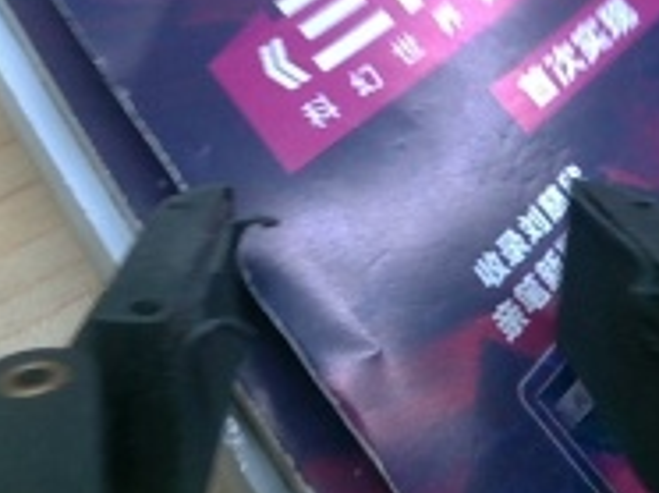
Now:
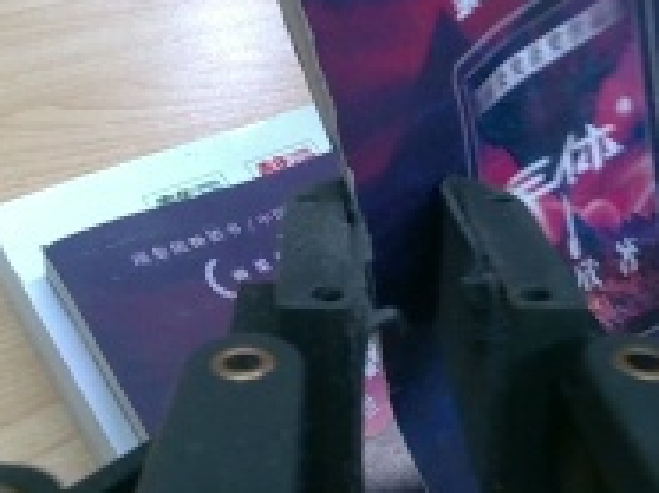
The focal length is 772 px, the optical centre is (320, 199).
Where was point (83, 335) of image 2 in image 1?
[27, 50]
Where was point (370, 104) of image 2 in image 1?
moved
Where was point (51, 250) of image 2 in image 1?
out of view
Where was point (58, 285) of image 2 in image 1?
out of view
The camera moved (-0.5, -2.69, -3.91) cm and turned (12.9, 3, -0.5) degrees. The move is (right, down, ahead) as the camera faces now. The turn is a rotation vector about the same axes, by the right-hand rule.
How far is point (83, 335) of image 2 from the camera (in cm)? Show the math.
In image 1: (27, 50)
Lens distortion: small
With the camera's turn undone = (27, 50) rotated by (-12.9, -3, 0.5) degrees = (-14, 222)
Disparity in y = 222 - 335 = -113 px
Pixels from centre = 222 - 199 = 23 px
Depth = (focal length × move down - pixels from centre × move ahead) / disparity = (772 × (-2.69) - 23 × (-3.91)) / (-113) = (-2076.68 - (-89.93)) / (-113) = -1986.75 / (-113) = 17.6 cm
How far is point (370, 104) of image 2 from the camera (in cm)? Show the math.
In image 1: it moved, so can't triangulate
Depth ≈ 9.6 cm
